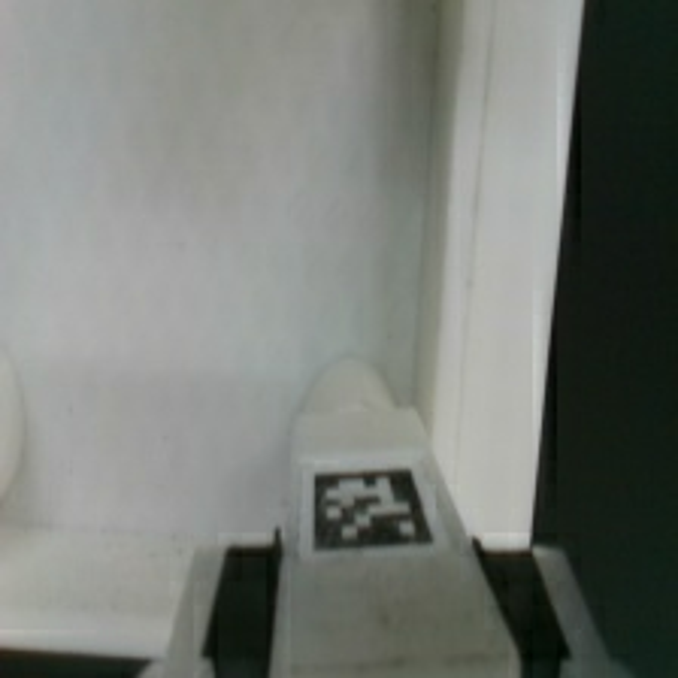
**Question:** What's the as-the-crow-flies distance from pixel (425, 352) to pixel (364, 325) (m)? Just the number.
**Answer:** 0.020

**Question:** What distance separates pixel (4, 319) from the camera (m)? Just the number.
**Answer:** 0.140

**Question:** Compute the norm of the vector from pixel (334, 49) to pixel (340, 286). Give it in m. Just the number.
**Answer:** 0.038

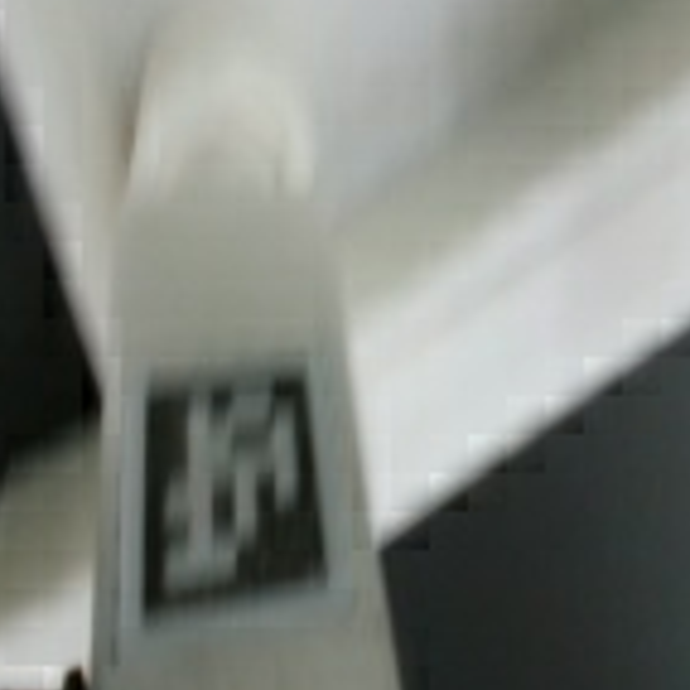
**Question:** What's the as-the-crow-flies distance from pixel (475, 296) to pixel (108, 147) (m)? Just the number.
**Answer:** 0.072

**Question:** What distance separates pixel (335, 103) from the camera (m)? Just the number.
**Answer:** 0.157

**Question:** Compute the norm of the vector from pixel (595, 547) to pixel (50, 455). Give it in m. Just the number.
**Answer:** 0.139

